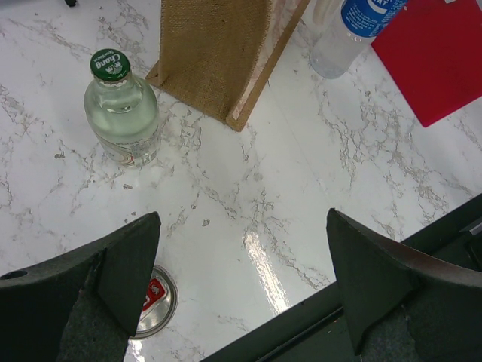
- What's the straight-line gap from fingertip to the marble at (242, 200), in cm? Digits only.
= 23.7
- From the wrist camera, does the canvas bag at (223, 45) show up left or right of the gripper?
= left
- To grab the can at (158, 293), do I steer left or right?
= left
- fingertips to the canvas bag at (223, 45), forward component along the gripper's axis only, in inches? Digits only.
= 8.7
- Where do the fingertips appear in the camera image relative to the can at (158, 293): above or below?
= above
